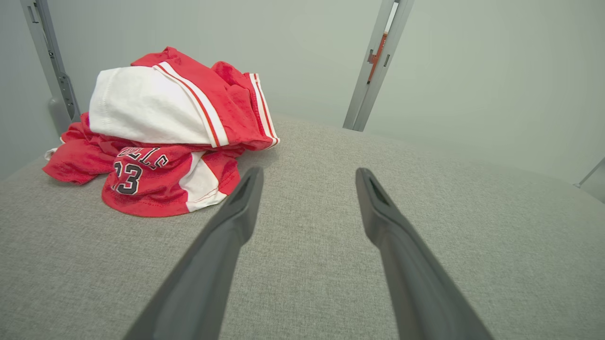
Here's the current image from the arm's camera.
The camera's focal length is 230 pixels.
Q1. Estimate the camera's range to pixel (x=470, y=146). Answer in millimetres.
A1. About 809 mm.

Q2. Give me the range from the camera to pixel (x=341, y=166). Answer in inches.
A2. About 13.5 in.

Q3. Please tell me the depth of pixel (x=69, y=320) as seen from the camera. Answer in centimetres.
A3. About 14.8 cm.

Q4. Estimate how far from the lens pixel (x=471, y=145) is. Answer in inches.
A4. About 31.8 in.

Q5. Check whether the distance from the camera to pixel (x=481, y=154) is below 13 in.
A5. No.

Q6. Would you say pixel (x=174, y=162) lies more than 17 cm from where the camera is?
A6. Yes.

